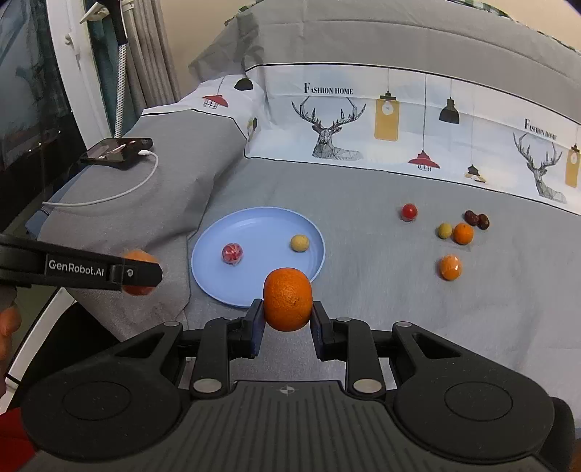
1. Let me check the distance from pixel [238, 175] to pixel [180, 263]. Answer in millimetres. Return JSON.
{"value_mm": 279}
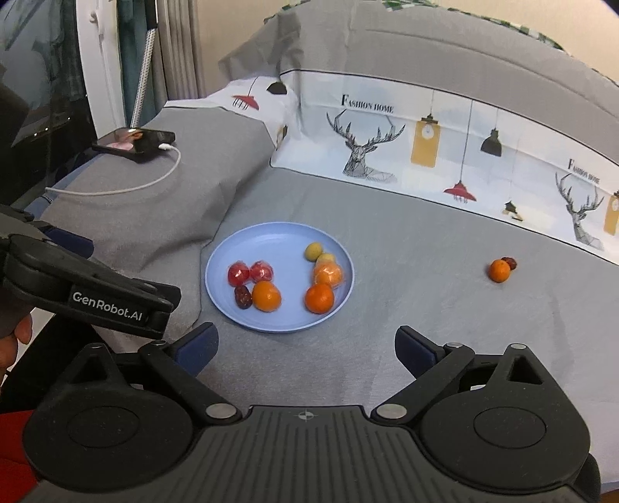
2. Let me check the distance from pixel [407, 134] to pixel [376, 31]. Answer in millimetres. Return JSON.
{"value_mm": 277}
